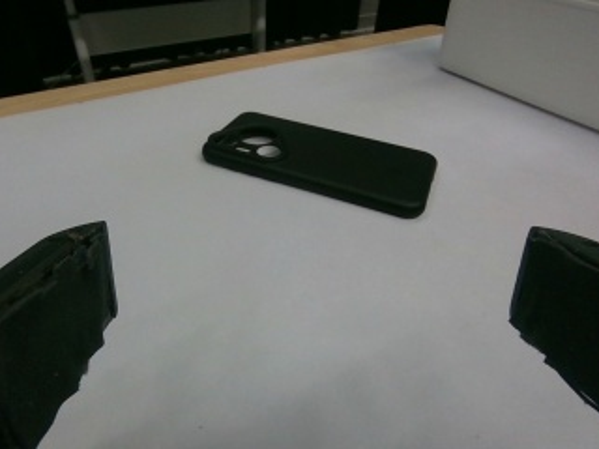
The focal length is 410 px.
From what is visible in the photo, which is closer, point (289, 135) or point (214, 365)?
point (214, 365)

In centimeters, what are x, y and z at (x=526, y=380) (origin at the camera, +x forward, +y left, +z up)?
(18.5, -10.0, -6.9)

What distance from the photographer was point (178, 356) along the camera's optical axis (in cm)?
17.9

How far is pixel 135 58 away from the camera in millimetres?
1939

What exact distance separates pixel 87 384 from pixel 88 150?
0.199 meters

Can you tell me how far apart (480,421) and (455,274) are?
0.083m

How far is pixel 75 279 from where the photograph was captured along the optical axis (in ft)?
0.238

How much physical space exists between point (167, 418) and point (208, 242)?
102 millimetres

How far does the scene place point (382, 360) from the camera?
0.611 ft

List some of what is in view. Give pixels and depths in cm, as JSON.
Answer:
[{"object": "black phone case", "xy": [328, 163], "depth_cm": 29.2}]

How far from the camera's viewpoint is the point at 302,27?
2.409 meters

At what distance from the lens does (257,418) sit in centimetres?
16.1

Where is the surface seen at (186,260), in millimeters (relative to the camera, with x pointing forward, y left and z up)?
(223, 63, -20)

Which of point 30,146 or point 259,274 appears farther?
point 30,146

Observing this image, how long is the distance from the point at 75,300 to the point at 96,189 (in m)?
0.219

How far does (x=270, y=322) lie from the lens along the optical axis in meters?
0.197

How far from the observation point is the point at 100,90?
42.9cm

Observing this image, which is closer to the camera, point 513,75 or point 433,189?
point 433,189
